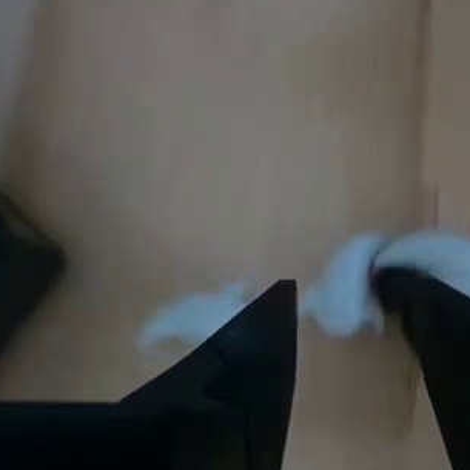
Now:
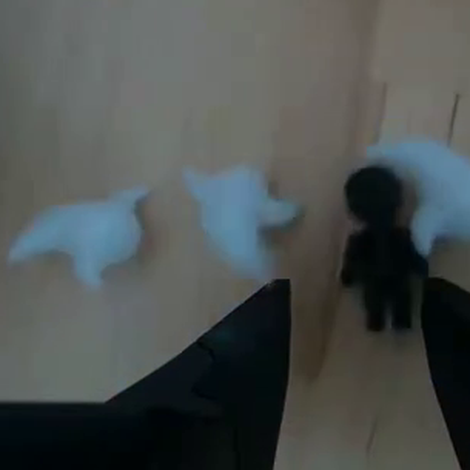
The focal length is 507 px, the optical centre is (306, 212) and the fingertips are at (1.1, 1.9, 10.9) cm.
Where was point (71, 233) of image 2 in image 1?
[190, 320]
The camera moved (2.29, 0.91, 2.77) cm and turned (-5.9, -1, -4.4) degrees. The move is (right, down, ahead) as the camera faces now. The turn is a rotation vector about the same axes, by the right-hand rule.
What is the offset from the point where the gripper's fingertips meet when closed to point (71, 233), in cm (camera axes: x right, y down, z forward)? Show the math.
Same point in image 1: (190, 320)
Lens distortion: small
Corrected for the turn = (190, 320) rotated by (5.9, 1, 4.4) degrees = (195, 258)
Shift in x = 195 − 71 = 124 px
Pixels from centre = 195 − 306 = -111 px
Depth = (focal length × move right − pixels from centre × move ahead) ÷ shift = (507 × 2.29 − (-111) × 2.77) ÷ 124 = (1161.03 − (-307.47)) ÷ 124 = 1468.5 ÷ 124 = 11.8 cm
Right of the camera = (x − centre x) × depth ÷ focal length = (71 − 306) × 11.8 ÷ 507 = -5.5 cm
Down from the camera = (y − centre y) × depth ÷ focal length = (233 − 212) × 11.8 ÷ 507 = 0.5 cm
From the fingertips = (right, down, depth) − fingertips = (-5.5, 0.5, 11.8) − (1.1, 1.9, 10.9) = (-6.6, -1.4, 0.9) cm
Would closing now pinch that exact spot? no
